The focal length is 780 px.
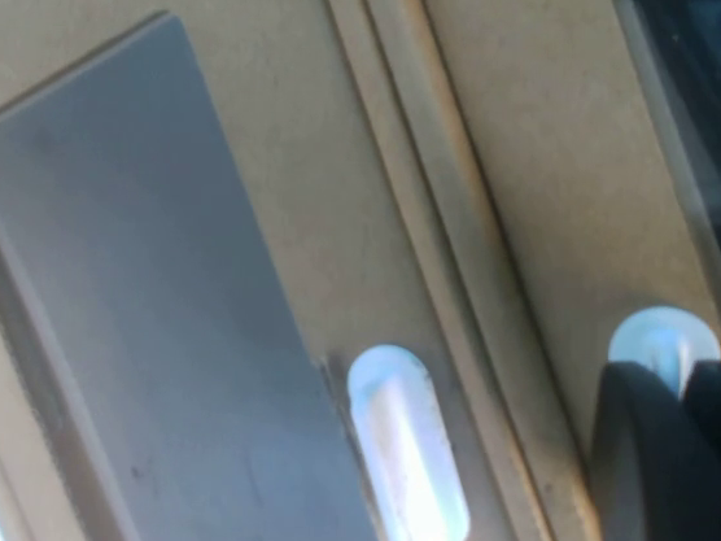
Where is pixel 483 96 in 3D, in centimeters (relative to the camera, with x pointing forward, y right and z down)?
(12.6, 2.0, -2.8)

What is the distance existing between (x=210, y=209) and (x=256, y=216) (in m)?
0.010

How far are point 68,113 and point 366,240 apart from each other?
6.9cm

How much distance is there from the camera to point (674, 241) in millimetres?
119

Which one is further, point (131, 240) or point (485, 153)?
point (131, 240)

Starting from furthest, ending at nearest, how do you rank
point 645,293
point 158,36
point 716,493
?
point 158,36
point 645,293
point 716,493

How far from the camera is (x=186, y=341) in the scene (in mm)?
160

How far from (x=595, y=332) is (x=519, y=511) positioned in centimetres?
3.6

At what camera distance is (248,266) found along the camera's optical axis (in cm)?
15.0

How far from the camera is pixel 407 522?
0.443ft

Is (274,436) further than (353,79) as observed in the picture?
Yes

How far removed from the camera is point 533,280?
0.421ft

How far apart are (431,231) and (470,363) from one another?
2.4 cm

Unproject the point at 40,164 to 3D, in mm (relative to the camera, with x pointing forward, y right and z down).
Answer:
(166, -67, -22)

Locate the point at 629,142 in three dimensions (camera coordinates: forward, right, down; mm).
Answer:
(119, 41, -19)

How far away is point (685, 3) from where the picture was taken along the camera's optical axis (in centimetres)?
11.9

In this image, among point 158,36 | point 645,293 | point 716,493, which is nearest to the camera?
point 716,493

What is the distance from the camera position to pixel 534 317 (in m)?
0.130

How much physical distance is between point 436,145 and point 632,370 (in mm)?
46

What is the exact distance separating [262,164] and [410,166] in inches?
1.15

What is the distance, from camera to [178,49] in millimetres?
146

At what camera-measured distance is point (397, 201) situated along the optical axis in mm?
134
